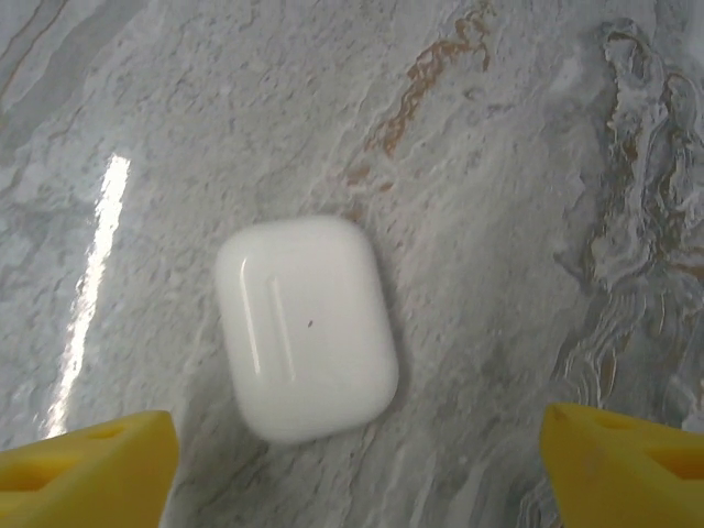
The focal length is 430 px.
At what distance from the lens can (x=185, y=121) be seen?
0.13 m

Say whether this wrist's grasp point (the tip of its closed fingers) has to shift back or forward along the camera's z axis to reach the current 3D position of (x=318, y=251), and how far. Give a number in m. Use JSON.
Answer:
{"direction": "forward", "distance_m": 0.021}

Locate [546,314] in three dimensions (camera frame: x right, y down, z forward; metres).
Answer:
(0.064, 0.016, 0.142)

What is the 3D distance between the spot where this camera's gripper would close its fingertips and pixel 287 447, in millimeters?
41

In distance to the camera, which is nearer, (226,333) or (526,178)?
(226,333)

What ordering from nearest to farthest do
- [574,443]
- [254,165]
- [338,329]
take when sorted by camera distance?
1. [574,443]
2. [338,329]
3. [254,165]

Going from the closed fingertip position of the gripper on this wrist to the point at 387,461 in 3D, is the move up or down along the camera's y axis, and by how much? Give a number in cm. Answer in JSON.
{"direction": "down", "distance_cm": 2.4}

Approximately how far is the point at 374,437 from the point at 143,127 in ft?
0.39

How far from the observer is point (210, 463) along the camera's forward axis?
0.12m

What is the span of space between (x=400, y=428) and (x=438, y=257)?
0.178 ft

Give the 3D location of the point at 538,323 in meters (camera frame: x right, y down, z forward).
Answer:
(0.061, 0.020, 0.141)

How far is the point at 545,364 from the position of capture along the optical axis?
0.458 ft

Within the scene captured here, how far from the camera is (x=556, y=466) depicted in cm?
8.8

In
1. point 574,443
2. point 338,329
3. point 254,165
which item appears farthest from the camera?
point 254,165

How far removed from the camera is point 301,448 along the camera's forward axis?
12.5 cm

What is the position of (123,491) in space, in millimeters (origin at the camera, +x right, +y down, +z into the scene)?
(-40, 40, 74)

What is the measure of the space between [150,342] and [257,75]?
0.294 ft

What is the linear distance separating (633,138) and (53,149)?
19.5cm

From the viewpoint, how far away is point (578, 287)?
0.476 feet

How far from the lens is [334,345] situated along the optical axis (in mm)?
111

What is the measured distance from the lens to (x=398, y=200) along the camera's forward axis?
0.459ft

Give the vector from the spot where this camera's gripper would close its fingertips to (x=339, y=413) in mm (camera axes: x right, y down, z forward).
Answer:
(-5, 3, 18)

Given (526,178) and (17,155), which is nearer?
(17,155)

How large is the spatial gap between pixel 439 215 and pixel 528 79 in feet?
0.20

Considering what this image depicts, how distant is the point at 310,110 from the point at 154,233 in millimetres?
62

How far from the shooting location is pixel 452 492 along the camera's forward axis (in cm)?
13.0
